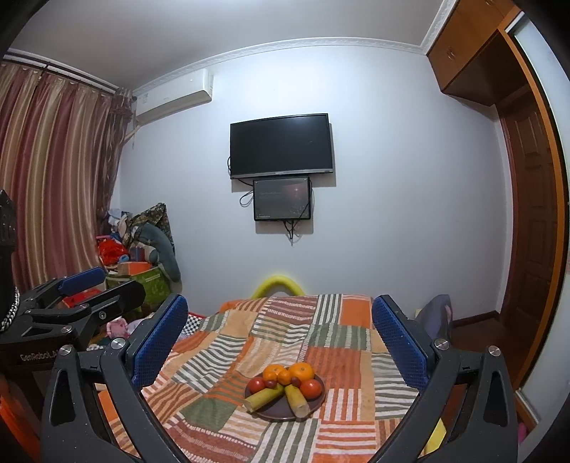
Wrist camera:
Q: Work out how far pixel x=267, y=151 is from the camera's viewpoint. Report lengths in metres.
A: 1.44 m
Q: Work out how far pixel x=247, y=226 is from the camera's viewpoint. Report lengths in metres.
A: 1.60 m
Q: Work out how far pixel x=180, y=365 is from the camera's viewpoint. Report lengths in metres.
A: 0.50 m
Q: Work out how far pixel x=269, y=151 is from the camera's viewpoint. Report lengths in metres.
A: 1.43 m
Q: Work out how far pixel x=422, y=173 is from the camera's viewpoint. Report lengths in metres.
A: 1.31 m
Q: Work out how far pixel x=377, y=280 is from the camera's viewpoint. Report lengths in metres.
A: 1.45 m
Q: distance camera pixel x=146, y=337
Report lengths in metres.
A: 0.08 m
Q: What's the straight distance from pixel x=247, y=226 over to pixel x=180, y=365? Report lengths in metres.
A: 1.18 m
